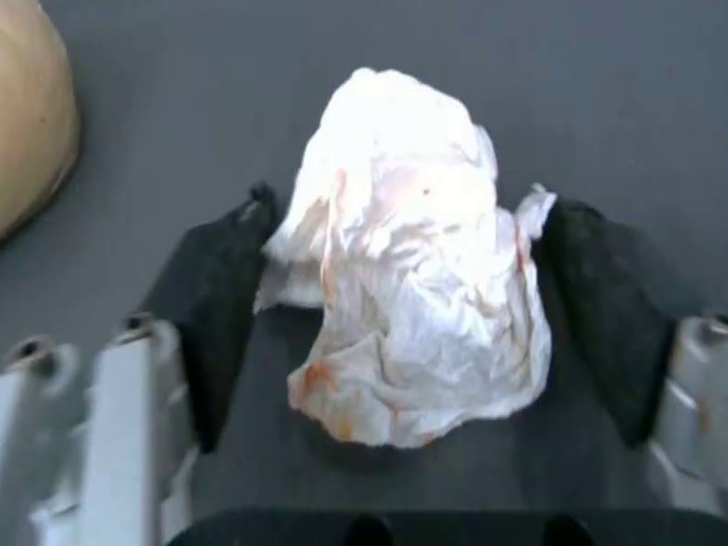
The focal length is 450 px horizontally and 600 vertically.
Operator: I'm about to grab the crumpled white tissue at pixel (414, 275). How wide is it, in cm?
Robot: 5.8 cm
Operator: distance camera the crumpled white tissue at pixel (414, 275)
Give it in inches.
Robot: 3.4 in
